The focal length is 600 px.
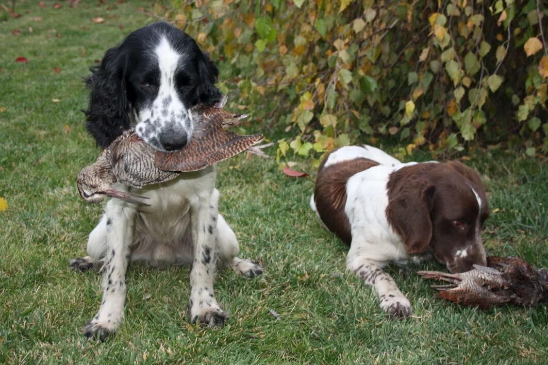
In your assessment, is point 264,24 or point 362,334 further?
point 264,24

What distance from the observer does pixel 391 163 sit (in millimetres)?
4306

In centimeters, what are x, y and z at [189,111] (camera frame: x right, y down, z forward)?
(-37, -31, 263)

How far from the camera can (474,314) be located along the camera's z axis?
106 inches

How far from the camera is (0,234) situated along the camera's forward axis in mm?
3350

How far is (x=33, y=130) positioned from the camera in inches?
205

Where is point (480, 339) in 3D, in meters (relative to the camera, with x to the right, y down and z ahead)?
(0.87, 0.66, 2.53)

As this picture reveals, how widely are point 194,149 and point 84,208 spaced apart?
1589 mm

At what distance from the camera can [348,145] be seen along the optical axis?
421 cm

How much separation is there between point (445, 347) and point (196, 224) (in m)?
1.24

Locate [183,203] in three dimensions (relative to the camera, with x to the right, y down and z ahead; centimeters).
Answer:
(-43, 10, 281)

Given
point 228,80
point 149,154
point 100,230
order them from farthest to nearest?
point 228,80
point 100,230
point 149,154

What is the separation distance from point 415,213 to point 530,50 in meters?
1.32

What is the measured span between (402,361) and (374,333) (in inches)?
9.0

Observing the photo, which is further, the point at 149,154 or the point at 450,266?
the point at 450,266

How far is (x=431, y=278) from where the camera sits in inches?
121

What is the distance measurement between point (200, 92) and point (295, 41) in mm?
1574

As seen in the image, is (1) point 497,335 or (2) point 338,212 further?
(2) point 338,212

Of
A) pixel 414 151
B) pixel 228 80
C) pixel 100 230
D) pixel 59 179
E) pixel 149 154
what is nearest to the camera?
pixel 149 154

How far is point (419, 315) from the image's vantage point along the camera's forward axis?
8.98 ft

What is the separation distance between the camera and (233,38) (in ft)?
15.1

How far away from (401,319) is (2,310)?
1.77 metres

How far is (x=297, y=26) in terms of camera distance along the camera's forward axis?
4.60 meters
